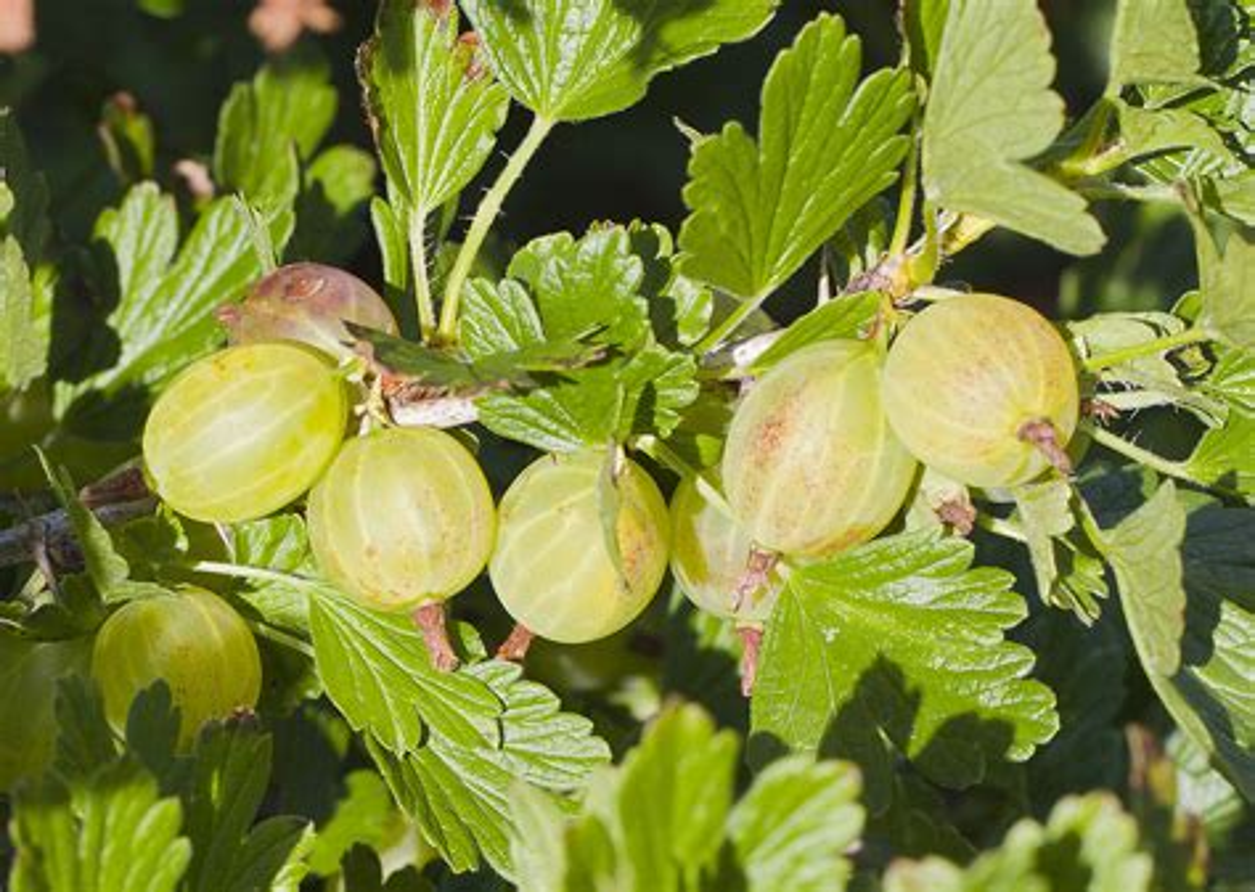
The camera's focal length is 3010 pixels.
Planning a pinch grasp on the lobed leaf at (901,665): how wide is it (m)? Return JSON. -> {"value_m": 0.029}
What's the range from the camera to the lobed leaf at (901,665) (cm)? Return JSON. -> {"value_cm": 32.1}
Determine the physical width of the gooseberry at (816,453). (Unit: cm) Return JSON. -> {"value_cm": 1.9}
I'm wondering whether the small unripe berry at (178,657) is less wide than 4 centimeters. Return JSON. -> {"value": true}
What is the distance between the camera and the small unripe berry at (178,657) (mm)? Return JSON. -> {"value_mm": 318}
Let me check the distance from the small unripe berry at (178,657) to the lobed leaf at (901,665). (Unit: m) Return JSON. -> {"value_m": 0.077}
